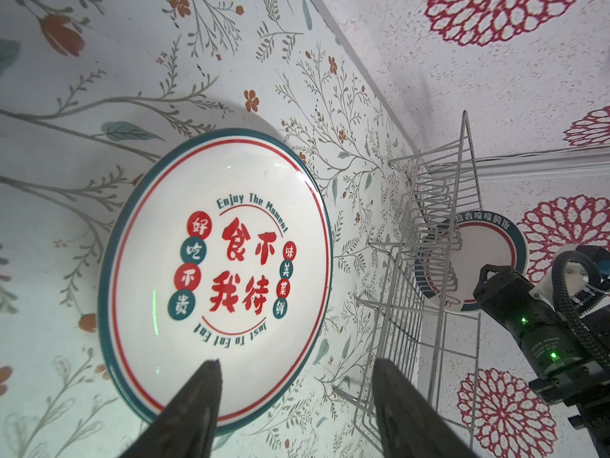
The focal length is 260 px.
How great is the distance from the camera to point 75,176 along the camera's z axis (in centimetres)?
12.5

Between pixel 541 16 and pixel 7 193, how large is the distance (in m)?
0.52

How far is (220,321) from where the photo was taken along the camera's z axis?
192mm

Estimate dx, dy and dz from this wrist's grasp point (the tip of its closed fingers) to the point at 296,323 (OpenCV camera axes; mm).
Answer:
(-5, 36, 156)

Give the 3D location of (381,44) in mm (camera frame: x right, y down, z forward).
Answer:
(112, -254, 379)

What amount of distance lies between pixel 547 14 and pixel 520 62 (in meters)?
0.07

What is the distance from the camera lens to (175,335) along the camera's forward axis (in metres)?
0.17

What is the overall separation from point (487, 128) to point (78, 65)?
656 mm

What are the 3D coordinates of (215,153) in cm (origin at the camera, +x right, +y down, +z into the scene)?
(-6.0, -4.7, 16.8)

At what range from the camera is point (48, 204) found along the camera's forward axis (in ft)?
0.39

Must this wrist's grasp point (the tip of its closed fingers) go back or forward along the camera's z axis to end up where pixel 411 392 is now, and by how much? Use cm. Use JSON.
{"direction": "back", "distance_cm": 1.8}

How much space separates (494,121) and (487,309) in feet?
1.16

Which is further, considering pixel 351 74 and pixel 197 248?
pixel 351 74

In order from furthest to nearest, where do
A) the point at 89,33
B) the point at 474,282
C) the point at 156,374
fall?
1. the point at 474,282
2. the point at 156,374
3. the point at 89,33

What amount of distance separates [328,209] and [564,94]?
453mm

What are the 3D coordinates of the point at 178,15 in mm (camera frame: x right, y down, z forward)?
(-82, -130, 163)

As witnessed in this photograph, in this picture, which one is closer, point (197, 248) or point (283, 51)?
point (197, 248)

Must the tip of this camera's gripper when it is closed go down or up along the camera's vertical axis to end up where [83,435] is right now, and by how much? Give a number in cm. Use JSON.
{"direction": "down", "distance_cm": 5.2}

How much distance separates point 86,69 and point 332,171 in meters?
0.23

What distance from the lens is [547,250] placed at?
59.0cm

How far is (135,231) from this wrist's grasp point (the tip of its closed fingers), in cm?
10.7

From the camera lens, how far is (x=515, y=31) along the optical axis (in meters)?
0.34

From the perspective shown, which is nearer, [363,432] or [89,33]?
[89,33]

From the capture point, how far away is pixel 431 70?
41.5 centimetres

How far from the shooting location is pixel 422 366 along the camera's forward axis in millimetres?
680

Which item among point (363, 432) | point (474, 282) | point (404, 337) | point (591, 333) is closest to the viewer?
point (591, 333)

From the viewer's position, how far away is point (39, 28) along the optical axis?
113 mm
